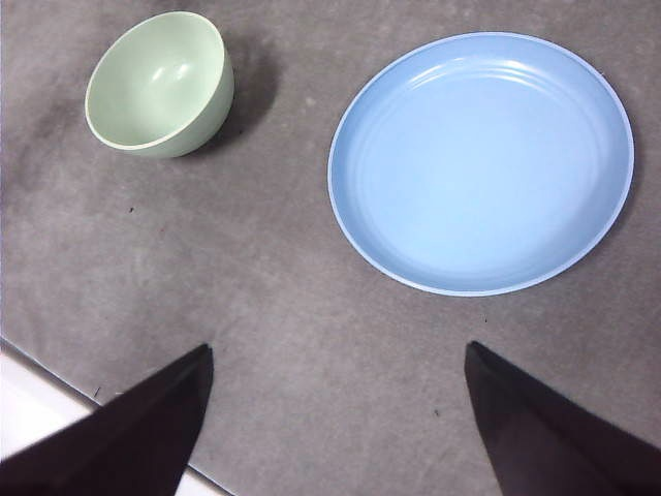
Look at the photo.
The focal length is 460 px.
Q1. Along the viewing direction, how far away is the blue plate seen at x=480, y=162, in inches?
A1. 13.3

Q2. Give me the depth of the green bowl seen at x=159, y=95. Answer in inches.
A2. 17.0

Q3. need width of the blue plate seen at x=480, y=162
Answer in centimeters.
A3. 19.9

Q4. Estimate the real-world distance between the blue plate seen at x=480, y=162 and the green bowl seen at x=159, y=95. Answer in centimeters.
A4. 29.4

